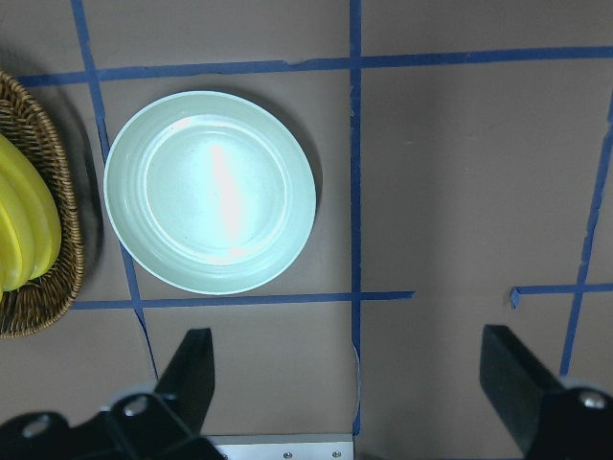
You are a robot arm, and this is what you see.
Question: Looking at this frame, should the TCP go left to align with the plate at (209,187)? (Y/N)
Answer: Y.

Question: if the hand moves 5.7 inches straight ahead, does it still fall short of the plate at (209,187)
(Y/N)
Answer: Y.

